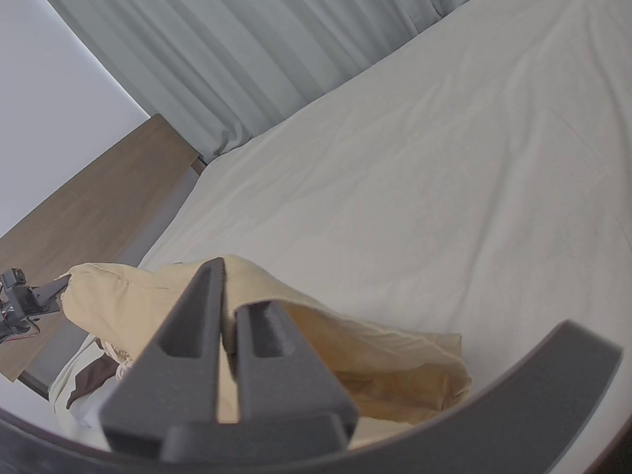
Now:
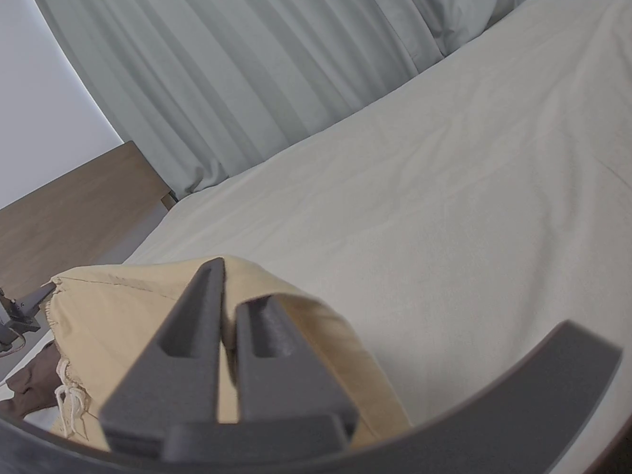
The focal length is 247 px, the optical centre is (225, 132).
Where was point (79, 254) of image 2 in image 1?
[129, 221]
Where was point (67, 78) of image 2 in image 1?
[87, 63]
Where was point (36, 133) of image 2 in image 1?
[69, 118]
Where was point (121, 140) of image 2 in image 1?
[148, 114]
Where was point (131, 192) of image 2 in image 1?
[165, 160]
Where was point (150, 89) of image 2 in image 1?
[171, 64]
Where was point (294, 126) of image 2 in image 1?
[309, 85]
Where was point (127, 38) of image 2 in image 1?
[144, 18]
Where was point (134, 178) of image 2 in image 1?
[165, 147]
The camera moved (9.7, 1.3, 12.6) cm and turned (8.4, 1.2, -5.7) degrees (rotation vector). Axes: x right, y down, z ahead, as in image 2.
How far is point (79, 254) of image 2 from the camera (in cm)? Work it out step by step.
In image 1: (129, 221)
Lens distortion: too large to triangulate
Estimated depth ≈ 90.7 cm
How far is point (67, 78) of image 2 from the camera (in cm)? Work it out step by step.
In image 1: (87, 63)
Lens distortion: too large to triangulate
Estimated depth ≈ 139.6 cm
